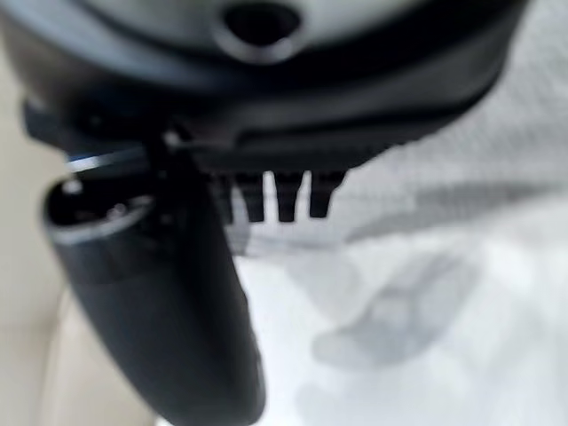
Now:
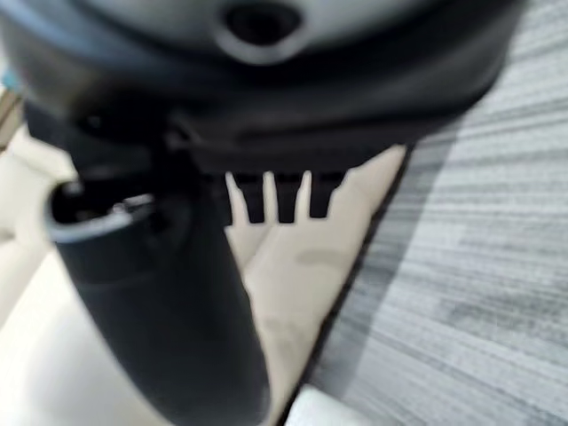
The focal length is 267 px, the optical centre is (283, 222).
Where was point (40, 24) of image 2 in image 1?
on the gripper
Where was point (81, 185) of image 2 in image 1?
on the gripper
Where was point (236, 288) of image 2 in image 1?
on the gripper
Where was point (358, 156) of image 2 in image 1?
on the gripper
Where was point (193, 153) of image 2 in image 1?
on the gripper
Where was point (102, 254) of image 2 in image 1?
on the gripper
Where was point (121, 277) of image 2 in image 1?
on the gripper
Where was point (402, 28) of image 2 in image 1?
on the gripper
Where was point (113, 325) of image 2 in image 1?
on the gripper
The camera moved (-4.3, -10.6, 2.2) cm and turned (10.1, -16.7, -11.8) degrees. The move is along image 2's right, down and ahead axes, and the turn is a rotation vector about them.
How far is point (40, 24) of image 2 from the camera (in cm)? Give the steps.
In image 1: it moves with the camera, so can't triangulate
Estimated depth ~ 3.3 cm
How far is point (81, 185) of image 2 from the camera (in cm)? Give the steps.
In image 1: it moves with the camera, so can't triangulate
Estimated depth ~ 7.0 cm
